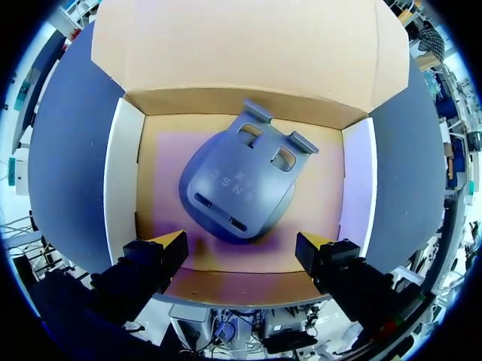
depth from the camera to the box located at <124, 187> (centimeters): 11
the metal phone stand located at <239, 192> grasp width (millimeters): 79
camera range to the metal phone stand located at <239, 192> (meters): 0.10
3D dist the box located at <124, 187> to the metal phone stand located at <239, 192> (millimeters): 96
